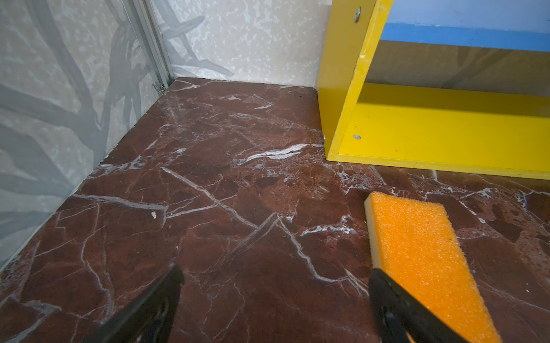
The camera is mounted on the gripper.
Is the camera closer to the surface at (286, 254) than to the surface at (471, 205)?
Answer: yes
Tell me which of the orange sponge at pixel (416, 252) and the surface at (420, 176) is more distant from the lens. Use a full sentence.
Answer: Comparing the surface at (420, 176) and the orange sponge at pixel (416, 252), the more distant object is the surface at (420, 176).
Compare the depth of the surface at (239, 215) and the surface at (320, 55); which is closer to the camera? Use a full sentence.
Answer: Out of the surface at (239, 215) and the surface at (320, 55), closest to the camera is the surface at (239, 215).
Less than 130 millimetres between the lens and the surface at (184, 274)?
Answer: no
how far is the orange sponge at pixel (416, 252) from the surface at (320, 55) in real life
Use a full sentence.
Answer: Taking depth into account, the surface at (320, 55) and the orange sponge at pixel (416, 252) are 355 millimetres apart.
